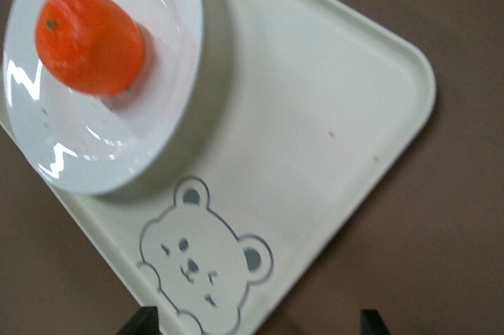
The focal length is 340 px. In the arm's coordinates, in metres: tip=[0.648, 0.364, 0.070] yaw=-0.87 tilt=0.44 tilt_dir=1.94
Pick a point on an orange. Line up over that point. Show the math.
Orange: pixel (89, 41)
Where the gripper would land: (310, 283)
Error right in the picture: about -0.142 m
Error up in the picture: about 0.170 m
Picture right, in the arm's axes = (cos(yaw), sin(yaw)) = (cos(-0.87), sin(-0.87)) = (0.645, -0.764)
Picture up, in the arm's axes = (-sin(yaw), cos(yaw)) = (0.764, 0.645)
Move = error right * picture right + error up * picture up = -0.142 * (0.645, -0.764) + 0.170 * (0.764, 0.645) = (0.038, 0.218) m
New position = tip + move = (0.648, 0.364) + (0.038, 0.218) = (0.686, 0.582) m
Length of the move = sqrt(0.038^2 + 0.218^2) = 0.221 m
Lined up before the move (within 0.02 m)? 0.221 >= 0.02, so no
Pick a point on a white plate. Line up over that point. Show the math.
White plate: pixel (89, 143)
Where the gripper would land: (310, 283)
Error right in the picture: about -0.198 m
Error up in the picture: about 0.108 m
Picture right, in the arm's axes = (cos(yaw), sin(yaw)) = (cos(-0.87), sin(-0.87)) = (0.645, -0.764)
Picture up, in the arm's axes = (-sin(yaw), cos(yaw)) = (0.764, 0.645)
Move = error right * picture right + error up * picture up = -0.198 * (0.645, -0.764) + 0.108 * (0.764, 0.645) = (-0.045, 0.221) m
New position = tip + move = (0.648, 0.364) + (-0.045, 0.221) = (0.603, 0.585) m
Length of the move = sqrt((-0.045)^2 + 0.221^2) = 0.226 m
Lined up before the move (within 0.02 m)? 0.226 >= 0.02, so no
